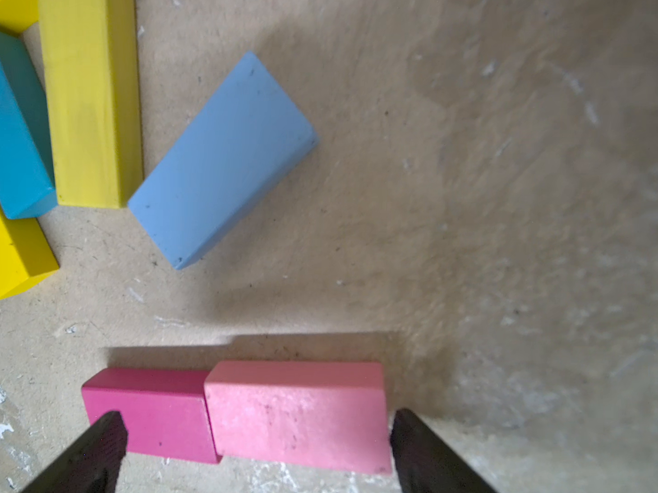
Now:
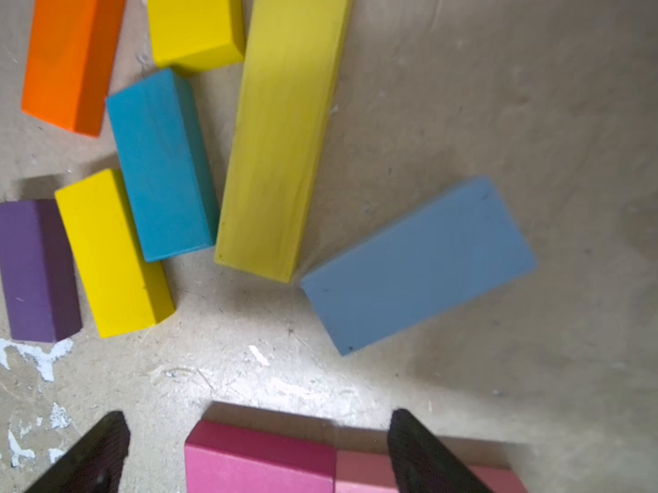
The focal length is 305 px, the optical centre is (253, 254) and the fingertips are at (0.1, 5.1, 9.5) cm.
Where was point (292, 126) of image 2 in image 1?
[87, 51]
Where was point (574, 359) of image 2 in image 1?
[400, 231]
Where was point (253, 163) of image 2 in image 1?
[65, 98]
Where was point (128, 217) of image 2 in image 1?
out of view
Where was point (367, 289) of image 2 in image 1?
[181, 197]
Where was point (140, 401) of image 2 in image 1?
[53, 362]
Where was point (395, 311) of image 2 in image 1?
[208, 212]
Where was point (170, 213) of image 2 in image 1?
[14, 165]
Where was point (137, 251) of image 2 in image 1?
out of view
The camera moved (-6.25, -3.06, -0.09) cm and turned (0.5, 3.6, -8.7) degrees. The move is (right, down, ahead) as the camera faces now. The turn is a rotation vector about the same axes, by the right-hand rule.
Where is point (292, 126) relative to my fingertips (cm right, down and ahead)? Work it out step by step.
Same point in image 1: (87, 51)
Lens distortion: small
With the camera's turn undone = (87, 51) rotated by (-0.5, -3.6, 8.7) degrees = (96, 23)
Parallax in x = 96 − 292 = -196 px
Pixels from centre = 96 − 253 = -157 px
Depth = (focal length × move right − pixels from centre × move ahead) ÷ parallax = (305 × (-6.25) − (-157) × (-0.09)) ÷ (-196) = (-1906.25 − 14.13) ÷ (-196) = -1920.38 ÷ (-196) = 9.8 cm
Right of the camera ≈ 1.2 cm
Down from the camera ≈ -3.8 cm
From the fingertips = (right, down, depth) − fingertips = (1.2, -3.8, 9.8) − (0.1, 5.1, 9.5) = (1.1, -8.9, 0.3) cm
Is that point where the fingertips would close? no
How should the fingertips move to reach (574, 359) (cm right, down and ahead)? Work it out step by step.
Same point in image 1: (400, 231)
Lens distortion: small
With the camera's turn undone = (400, 231) rotated by (-0.5, -3.6, 8.7) degrees = (379, 255)
Parallax in x = 379 − 574 = -195 px
Pixels from centre = 379 − 253 = 126 px
Depth = (focal length × move right − pixels from centre × move ahead) ÷ parallax = (305 × (-6.25) − 126 × (-0.09)) ÷ (-195) = (-1906.25 − (-11.34)) ÷ (-195) = -1894.91 ÷ (-195) = 9.7 cm
Right of the camera ≈ 10.3 cm
Down from the camera ≈ 3.1 cm
From the fingertips = (right, down, depth) − fingertips = (10.3, 3.1, 9.7) − (0.1, 5.1, 9.5) = (10.2, -2.0, 0.2) cm
Is that point where the fingertips would close? no
